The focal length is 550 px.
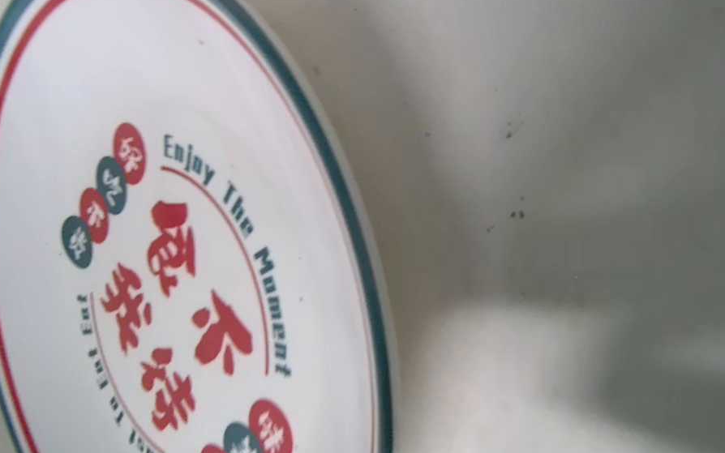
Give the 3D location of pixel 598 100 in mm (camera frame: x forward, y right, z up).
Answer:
(93, 42, 21)

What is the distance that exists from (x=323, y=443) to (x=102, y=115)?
0.376 feet

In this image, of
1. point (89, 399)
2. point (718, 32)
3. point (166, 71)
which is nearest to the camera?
point (718, 32)

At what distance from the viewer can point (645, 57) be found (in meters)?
0.087

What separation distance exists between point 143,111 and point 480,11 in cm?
10.6

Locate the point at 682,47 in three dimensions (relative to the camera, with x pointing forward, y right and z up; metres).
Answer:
(0.083, 0.052, 0.027)

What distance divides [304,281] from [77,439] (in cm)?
13.4

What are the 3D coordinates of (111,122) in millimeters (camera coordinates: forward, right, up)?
(177, -75, 30)

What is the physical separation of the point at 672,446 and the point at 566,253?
38mm

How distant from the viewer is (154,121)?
0.164 meters

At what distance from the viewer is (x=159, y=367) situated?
0.612ft

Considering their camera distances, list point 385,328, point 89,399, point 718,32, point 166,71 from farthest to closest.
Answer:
point 89,399, point 166,71, point 385,328, point 718,32

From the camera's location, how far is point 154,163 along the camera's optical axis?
0.170m

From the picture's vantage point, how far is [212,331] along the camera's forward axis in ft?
0.540

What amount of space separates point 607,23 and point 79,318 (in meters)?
0.200

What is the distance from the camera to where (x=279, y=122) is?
0.121m

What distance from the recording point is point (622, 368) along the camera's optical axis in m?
0.098

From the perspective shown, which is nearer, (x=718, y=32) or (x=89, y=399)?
(x=718, y=32)

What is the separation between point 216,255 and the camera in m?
0.158

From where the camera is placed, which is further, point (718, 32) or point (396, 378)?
point (396, 378)

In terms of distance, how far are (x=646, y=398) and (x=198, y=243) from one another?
0.399 feet

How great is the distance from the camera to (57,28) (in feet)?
0.560

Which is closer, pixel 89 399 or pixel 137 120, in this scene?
pixel 137 120
